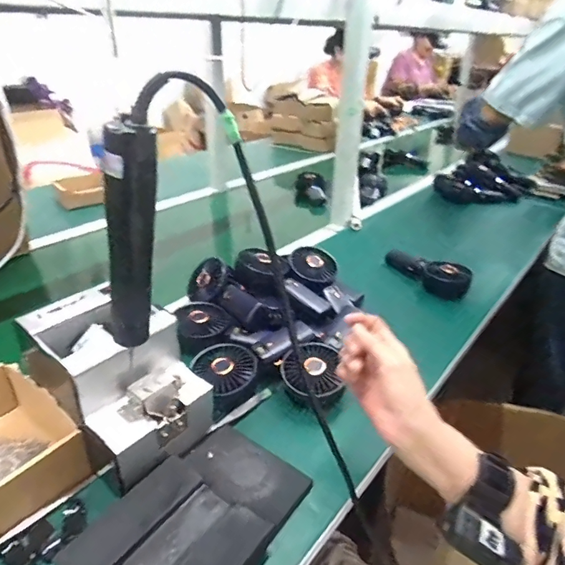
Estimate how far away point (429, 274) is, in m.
0.809
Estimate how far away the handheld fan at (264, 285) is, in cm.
72.1
